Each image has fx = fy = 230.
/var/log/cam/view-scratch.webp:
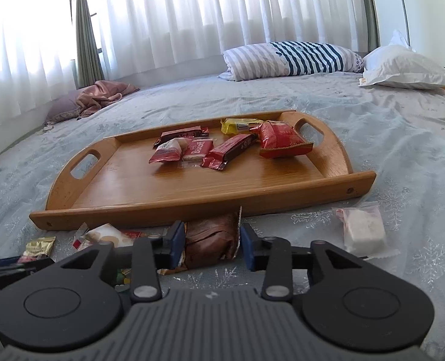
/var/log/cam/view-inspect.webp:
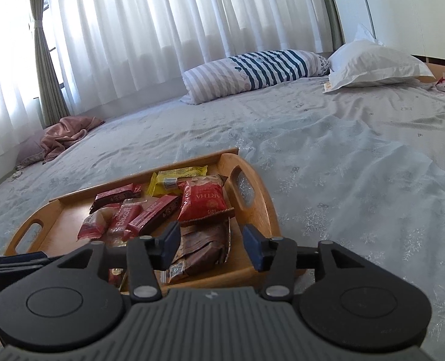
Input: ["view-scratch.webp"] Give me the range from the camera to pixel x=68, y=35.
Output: 113.8 cm
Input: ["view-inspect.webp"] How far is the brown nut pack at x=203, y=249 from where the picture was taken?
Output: 18.3 cm
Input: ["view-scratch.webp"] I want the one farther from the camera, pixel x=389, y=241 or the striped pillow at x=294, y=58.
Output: The striped pillow at x=294, y=58
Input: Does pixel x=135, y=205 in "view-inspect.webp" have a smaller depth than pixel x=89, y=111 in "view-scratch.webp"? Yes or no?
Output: Yes
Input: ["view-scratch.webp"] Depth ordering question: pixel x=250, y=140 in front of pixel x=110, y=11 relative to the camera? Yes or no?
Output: Yes
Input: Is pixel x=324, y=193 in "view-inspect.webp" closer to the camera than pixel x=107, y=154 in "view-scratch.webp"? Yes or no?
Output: Yes
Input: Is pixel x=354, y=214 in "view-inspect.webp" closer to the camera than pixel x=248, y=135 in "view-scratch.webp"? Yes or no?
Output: Yes
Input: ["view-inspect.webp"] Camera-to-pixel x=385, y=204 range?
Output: 19.8 cm
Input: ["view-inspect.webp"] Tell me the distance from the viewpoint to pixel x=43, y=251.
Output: 23.6 cm
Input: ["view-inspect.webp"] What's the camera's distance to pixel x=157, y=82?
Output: 148.7 cm
